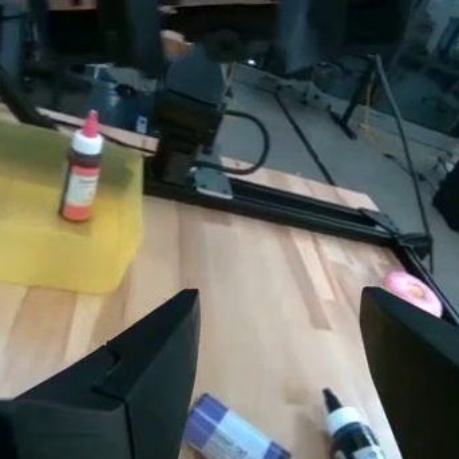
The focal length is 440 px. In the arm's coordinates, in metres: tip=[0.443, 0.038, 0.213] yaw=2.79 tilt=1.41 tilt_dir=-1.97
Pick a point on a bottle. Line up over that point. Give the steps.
Bottle: at (356, 452)
Going straight down, the gripper lands: below the picture
Error right in the picture ≈ 0.133 m
Error up in the picture ≈ 0.113 m
Picture right, in the arm's axes = (cos(yaw), sin(yaw)) = (cos(2.79), sin(2.79)) = (-0.939, 0.344)
Picture up, in the arm's axes = (-sin(yaw), cos(yaw)) = (-0.344, -0.939)
Move = error right * picture right + error up * picture up = 0.133 * (-0.939, 0.344) + 0.113 * (-0.344, -0.939) = (-0.164, -0.060) m
Target = tip + move = (0.443, 0.038) + (-0.164, -0.060) = (0.279, -0.022) m
Distance to move = sqrt((-0.164)^2 + (-0.060)^2) = 0.175 m
Lined up already (within 0.02 m)? 0.175 >= 0.02, so no
